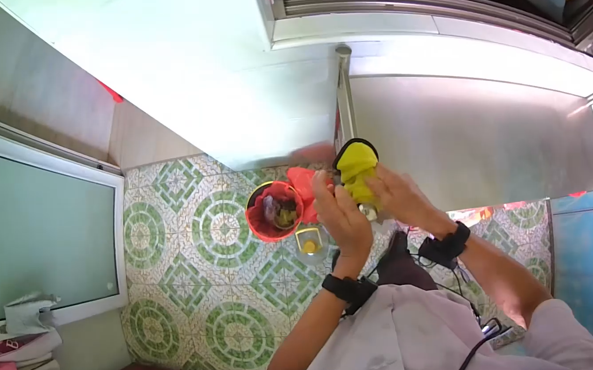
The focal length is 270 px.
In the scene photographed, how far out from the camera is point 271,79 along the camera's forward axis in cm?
60.4

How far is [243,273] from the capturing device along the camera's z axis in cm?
138.2

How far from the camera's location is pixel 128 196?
155.5 centimetres

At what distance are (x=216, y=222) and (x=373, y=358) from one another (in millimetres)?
1315

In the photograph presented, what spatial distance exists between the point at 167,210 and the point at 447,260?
1507mm

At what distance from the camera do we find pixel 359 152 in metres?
0.455

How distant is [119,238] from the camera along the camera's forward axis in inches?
57.56

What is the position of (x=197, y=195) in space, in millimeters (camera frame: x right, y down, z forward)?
(-567, 54, 1474)

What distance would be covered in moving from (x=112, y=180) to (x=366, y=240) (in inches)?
67.09

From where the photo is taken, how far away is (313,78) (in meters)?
0.615

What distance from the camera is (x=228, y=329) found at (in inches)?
52.06

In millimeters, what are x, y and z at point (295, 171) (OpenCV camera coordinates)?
(-3, -55, 1120)

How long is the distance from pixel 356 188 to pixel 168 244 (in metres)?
1.357

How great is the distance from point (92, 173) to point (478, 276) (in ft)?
6.135

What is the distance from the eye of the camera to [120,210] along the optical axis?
150.0cm

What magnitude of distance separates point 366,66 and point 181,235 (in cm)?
133.0

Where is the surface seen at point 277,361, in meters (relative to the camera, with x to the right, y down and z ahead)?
(-0.032, 0.256, 0.334)

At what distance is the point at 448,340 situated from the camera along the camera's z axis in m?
0.228
